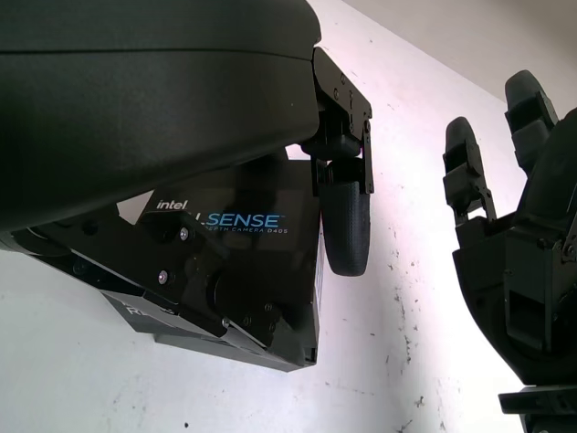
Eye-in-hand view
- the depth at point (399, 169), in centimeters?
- 36 cm from the camera.
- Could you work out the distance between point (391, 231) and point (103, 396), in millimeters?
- It comes to 250 mm.
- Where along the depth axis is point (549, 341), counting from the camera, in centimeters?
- I'd say 17 cm.
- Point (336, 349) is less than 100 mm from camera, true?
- No.
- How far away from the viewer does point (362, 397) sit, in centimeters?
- The depth is 25 cm.
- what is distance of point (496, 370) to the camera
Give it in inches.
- 12 in.
